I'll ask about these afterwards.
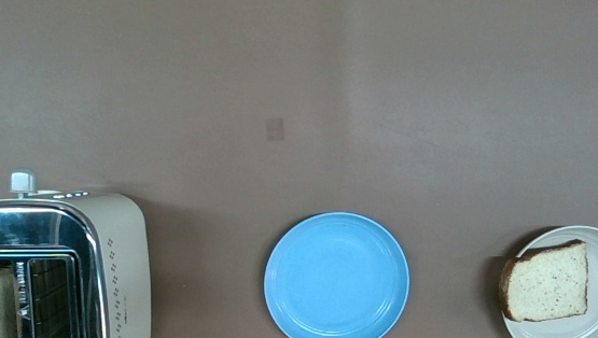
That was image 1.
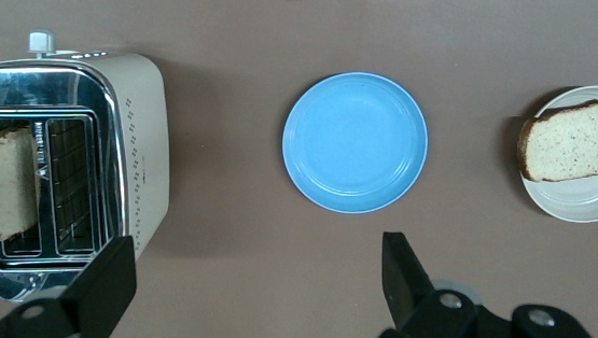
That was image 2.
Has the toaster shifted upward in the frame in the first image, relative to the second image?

No.

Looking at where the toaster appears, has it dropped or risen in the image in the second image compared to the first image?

Risen.

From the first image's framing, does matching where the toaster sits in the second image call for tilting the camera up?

No.

